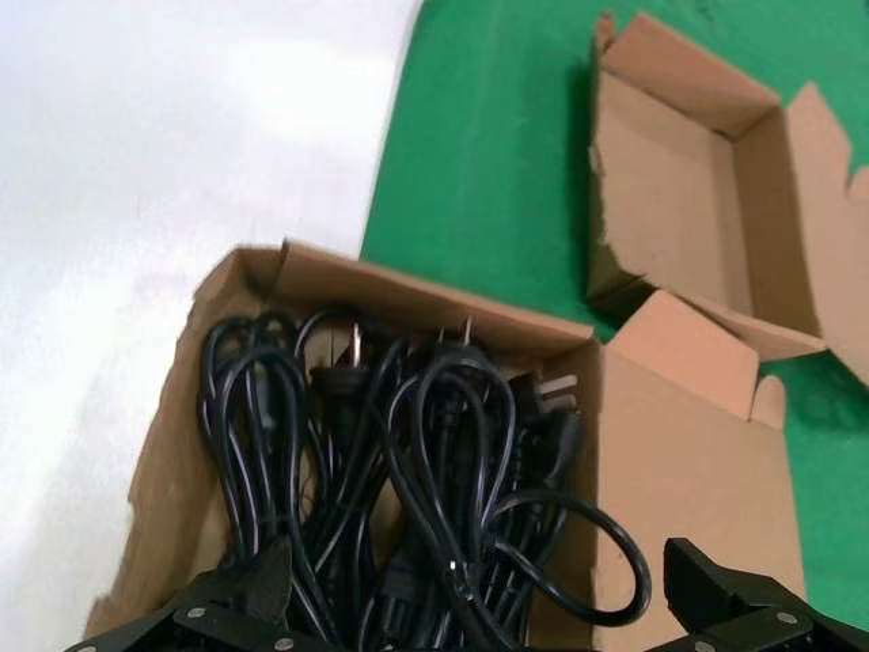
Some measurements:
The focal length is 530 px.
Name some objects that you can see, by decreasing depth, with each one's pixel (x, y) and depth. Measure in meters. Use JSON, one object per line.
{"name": "brown cardboard box", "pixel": [720, 196], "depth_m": 0.491}
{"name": "brown cardboard box", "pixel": [683, 440], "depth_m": 0.337}
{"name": "black power cable", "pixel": [421, 496], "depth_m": 0.225}

